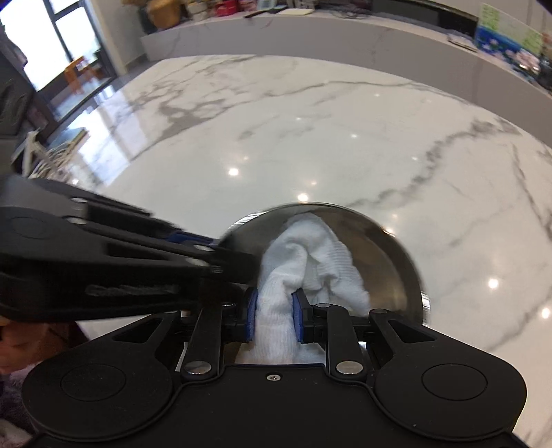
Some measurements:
Taking depth into account, the point at 459,315 and the point at 454,242 are 6.8cm apart.
The depth of the point at 454,242 is 19.4cm.
Comparing the point at 149,293 and the point at 296,271, the more distant object is the point at 296,271.
Comparing how far the point at 333,90 and the point at 244,425 are from the camera, the nearer is the point at 244,425.
The distance between the lens and the point at 459,315 is 16.1cm.
The point at 279,116 appears at a camera distance of 31.8cm.
